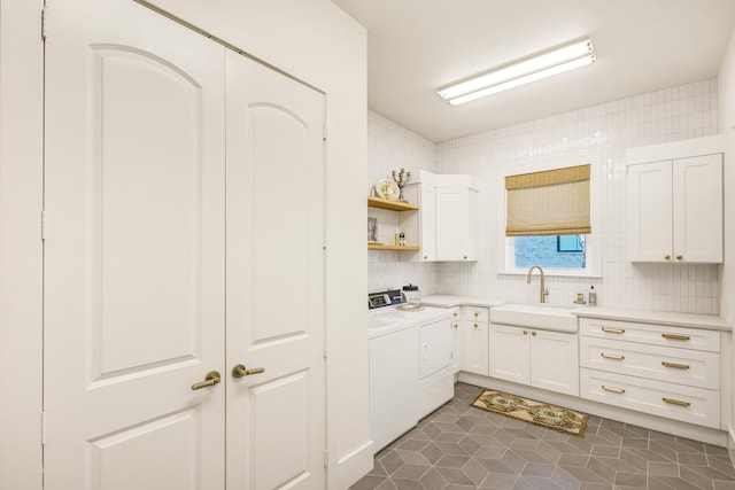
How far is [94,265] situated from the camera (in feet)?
3.97

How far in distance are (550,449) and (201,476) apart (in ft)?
7.88

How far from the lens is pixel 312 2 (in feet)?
6.60

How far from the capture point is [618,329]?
9.80ft

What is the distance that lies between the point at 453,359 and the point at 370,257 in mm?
1359

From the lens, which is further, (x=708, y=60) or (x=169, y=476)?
(x=708, y=60)

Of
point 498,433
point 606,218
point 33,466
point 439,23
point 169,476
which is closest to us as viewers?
point 33,466

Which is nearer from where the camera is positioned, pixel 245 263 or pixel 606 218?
pixel 245 263

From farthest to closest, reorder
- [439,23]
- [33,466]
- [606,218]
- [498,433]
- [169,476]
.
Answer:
[606,218] > [498,433] > [439,23] > [169,476] > [33,466]

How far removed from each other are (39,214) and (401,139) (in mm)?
3629

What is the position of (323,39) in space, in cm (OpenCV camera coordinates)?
(-27, -124, 208)

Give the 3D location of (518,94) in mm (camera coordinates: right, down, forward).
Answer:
(1462, -1457, 3338)

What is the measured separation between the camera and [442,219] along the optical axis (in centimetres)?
411

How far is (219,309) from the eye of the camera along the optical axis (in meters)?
1.54

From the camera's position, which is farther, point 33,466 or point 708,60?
point 708,60

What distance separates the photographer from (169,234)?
139cm

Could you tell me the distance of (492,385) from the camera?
12.4 ft

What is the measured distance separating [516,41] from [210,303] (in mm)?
2708

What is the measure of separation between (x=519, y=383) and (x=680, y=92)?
10.3 feet

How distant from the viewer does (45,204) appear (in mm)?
1111

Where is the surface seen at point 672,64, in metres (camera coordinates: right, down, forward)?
(2.51, -1.48, 2.84)

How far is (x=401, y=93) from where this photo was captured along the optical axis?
3.36 m

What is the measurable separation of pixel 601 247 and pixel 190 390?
12.6 ft
